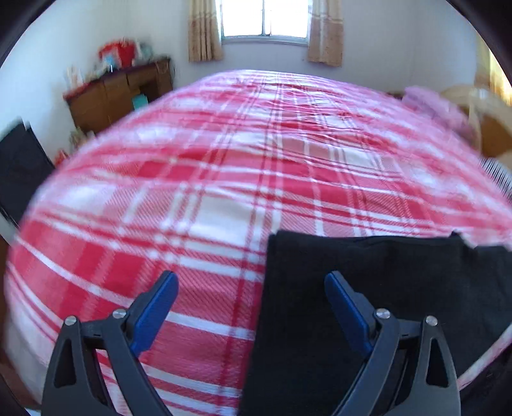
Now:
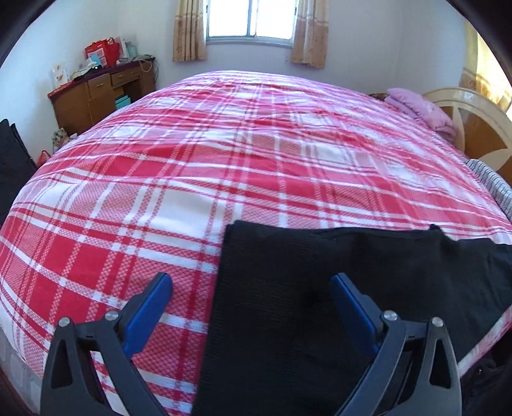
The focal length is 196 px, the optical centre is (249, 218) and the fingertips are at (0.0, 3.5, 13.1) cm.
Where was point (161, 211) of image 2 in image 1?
[199, 218]
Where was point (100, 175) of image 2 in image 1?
[130, 180]
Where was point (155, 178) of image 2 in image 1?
[189, 183]
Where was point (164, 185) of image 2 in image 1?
[201, 191]
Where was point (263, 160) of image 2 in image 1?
[295, 165]
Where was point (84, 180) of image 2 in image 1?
[113, 185]
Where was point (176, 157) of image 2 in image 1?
[208, 162]
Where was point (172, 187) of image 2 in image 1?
[209, 193]
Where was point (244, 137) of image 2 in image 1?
[274, 140]
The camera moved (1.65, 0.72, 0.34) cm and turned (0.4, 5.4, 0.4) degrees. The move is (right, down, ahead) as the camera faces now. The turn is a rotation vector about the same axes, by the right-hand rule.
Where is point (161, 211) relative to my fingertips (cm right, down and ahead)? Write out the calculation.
In image 1: (199, 218)
Lens distortion: too large to triangulate
Estimated depth ≈ 14.8 cm
Right of the camera ≈ -7.1 cm
Down from the camera ≈ -0.5 cm
Offset = (right, down, depth) − fingertips = (-7.1, -0.5, 14.8) − (0.0, 3.5, 13.1) = (-7.1, -4.0, 1.7) cm
Is that point where the fingertips would close? no
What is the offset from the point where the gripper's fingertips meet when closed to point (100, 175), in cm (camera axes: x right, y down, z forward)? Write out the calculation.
In image 1: (130, 180)
Lens distortion: too large to triangulate
Estimated depth ≈ 16.7 cm
Right of the camera ≈ -16.5 cm
Down from the camera ≈ -4.7 cm
Offset = (right, down, depth) − fingertips = (-16.5, -4.7, 16.7) − (0.0, 3.5, 13.1) = (-16.5, -8.2, 3.6) cm
Is that point where the fingertips would close? no
